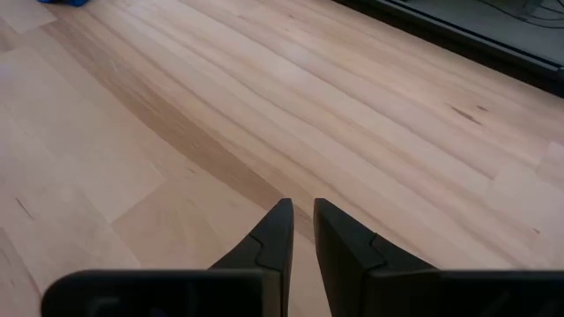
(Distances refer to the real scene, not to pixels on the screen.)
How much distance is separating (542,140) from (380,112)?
5.32 inches

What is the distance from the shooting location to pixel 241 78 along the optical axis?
26.9 cm

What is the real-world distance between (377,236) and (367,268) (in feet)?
0.053

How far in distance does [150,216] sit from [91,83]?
0.155 meters

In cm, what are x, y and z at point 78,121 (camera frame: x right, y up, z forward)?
(-16.5, 3.1, 23.2)

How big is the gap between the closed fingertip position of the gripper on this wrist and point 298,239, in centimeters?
7.9

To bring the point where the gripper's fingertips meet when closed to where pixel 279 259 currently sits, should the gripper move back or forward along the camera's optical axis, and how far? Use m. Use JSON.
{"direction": "back", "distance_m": 0.047}

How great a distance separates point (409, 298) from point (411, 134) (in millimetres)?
215

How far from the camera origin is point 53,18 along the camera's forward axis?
31.6 centimetres

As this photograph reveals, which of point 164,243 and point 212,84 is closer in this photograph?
point 164,243

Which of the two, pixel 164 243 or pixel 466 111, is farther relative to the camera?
pixel 466 111

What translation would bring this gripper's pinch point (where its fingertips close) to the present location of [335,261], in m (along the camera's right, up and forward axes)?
(0.005, -0.011, -0.026)

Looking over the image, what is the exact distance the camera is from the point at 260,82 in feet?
0.878

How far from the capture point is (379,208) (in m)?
0.198

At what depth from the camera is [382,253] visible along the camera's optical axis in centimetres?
6.5

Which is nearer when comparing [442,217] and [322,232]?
[322,232]

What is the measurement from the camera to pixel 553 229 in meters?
0.192

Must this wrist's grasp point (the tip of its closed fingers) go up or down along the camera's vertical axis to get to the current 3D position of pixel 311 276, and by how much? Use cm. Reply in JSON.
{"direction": "down", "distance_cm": 5.1}

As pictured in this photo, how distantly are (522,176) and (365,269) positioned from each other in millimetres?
226

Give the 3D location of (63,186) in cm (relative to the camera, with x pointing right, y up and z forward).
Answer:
(-15.3, -1.9, 19.8)

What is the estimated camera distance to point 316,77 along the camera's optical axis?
274mm

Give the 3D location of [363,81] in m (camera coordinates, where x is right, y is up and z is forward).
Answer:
(0.079, 0.075, 0.274)

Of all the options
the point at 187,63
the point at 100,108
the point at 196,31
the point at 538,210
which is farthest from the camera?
the point at 196,31

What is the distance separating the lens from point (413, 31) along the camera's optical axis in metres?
0.322

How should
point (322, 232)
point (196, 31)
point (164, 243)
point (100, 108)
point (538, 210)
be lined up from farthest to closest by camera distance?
point (196, 31) → point (100, 108) → point (538, 210) → point (164, 243) → point (322, 232)

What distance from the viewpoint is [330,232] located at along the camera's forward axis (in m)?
0.085

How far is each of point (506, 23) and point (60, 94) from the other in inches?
18.12
